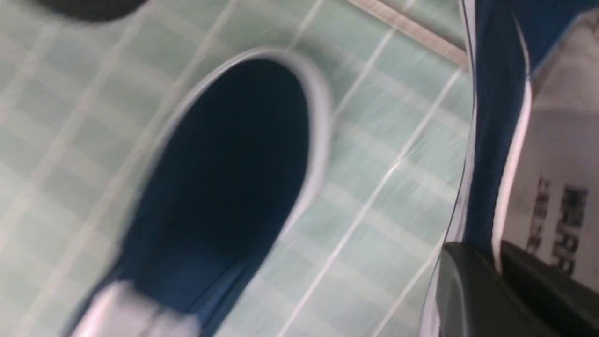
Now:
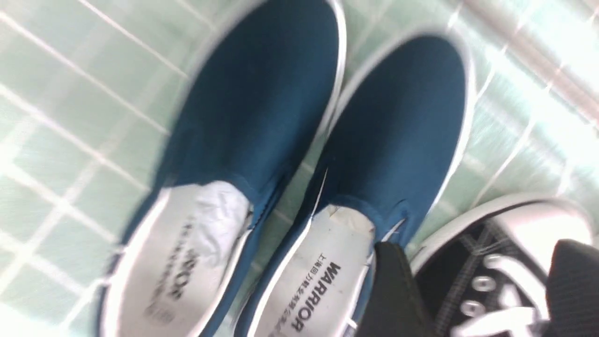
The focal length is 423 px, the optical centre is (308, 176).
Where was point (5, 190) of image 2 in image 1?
[6, 268]
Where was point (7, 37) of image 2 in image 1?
out of view
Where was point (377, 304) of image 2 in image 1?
on the gripper
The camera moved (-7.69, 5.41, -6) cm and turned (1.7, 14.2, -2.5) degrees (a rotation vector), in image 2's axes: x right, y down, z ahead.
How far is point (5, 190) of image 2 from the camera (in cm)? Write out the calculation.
In image 1: (6, 268)
Lens distortion: small
Without the rotation = (6, 268) rotated by (-1.7, -14.2, 2.5) degrees = (-200, 288)
Parallax in x = -200 − 5 = -205 px
Pixels from centre = -200 − 308 = -508 px
Depth = (focal length × move right − pixels from centre × move ahead) ÷ parallax = (423 × (-7.69) − (-508) × (-6)) ÷ (-205) = (-3252.87 − 3048) ÷ (-205) = -6300.87 ÷ (-205) = 30.7 cm
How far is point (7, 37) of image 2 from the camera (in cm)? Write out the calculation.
In image 1: out of view, so can't triangulate
Depth by eye ≈ 30.5 cm
